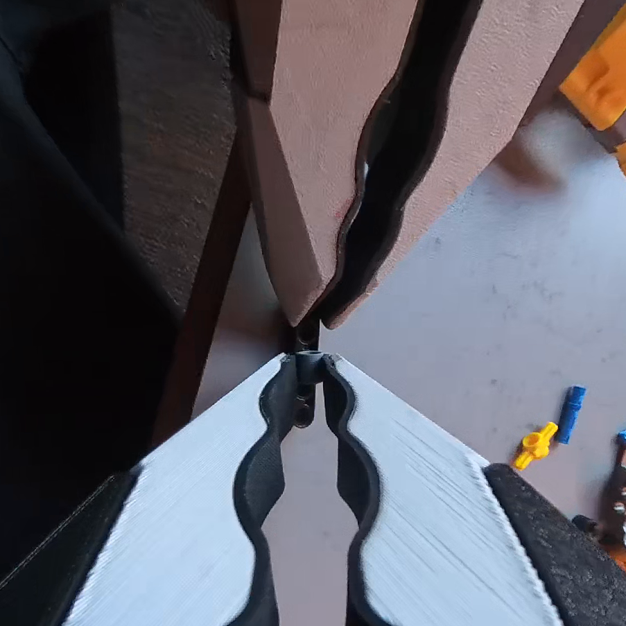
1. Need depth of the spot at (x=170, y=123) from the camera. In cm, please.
82.1 centimeters
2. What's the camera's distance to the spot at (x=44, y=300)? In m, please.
0.218 meters
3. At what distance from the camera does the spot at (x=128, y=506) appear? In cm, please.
8.4 centimeters
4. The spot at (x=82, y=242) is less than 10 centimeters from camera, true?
No
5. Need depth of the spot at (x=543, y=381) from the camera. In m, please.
0.218 meters
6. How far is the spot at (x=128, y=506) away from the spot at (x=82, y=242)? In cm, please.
16.9 centimeters
